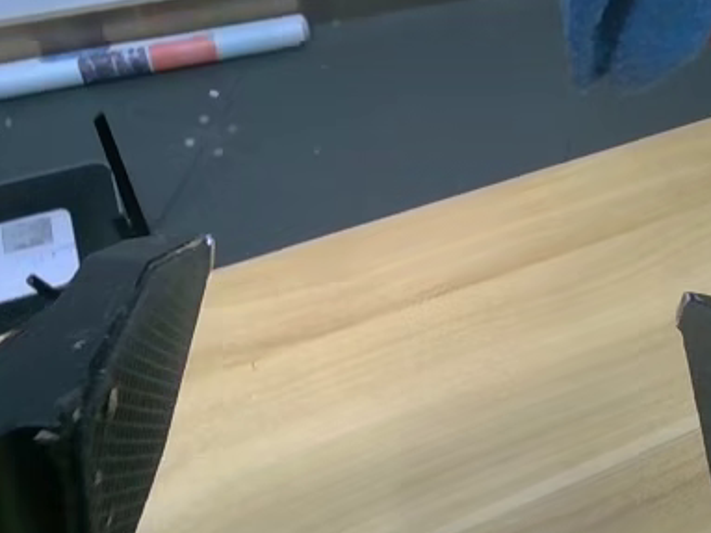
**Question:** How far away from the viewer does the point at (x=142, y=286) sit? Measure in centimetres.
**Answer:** 7.7 centimetres

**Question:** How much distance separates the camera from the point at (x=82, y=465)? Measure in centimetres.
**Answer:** 6.3 centimetres

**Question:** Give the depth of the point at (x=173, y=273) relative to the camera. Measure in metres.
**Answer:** 0.087 metres

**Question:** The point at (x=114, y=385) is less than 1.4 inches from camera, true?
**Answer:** nope

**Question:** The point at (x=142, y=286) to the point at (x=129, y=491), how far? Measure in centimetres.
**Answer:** 2.0 centimetres

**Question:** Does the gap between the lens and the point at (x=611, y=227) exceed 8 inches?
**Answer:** yep

